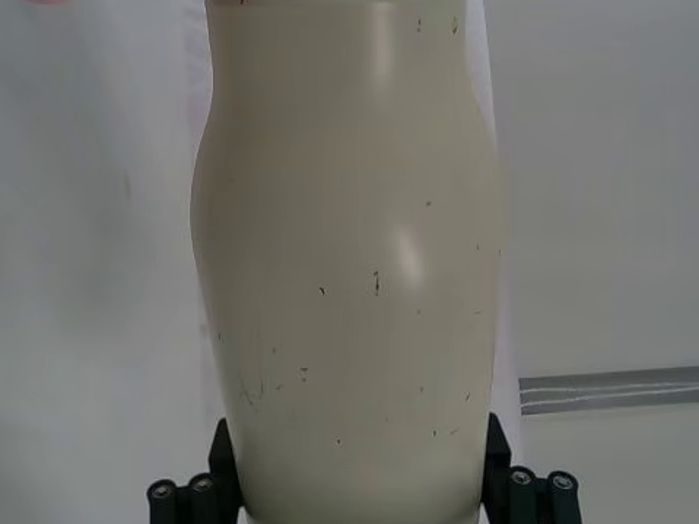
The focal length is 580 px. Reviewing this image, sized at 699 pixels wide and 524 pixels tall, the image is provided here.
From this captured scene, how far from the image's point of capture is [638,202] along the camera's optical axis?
0.742m

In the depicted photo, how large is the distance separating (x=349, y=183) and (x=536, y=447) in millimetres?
745

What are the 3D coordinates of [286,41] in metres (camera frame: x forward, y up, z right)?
(0.098, 0.038, -0.011)

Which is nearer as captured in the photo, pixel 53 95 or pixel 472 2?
pixel 53 95

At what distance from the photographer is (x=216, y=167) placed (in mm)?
115

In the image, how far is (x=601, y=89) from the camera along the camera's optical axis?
2.406 ft

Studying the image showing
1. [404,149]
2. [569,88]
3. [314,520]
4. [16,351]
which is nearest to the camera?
[404,149]

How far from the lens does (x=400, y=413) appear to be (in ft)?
0.420

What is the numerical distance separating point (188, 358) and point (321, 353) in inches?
14.98

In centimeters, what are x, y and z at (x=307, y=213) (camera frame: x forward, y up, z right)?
(10.8, 0.9, -0.8)

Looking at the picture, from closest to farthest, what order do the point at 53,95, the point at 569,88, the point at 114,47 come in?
the point at 53,95
the point at 114,47
the point at 569,88

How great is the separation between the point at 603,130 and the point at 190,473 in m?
0.629

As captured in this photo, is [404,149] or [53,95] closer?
[404,149]

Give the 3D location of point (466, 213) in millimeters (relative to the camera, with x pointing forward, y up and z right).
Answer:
(115, 10, 23)

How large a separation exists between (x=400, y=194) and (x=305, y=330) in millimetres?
34

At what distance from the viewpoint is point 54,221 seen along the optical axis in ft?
0.874

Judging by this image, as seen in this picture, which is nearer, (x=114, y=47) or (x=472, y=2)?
(x=114, y=47)

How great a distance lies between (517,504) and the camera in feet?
0.477

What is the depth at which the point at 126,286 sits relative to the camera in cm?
35.0

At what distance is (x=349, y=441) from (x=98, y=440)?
8.57 inches

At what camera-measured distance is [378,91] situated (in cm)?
10.0

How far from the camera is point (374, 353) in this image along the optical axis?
0.118m

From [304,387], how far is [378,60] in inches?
2.73
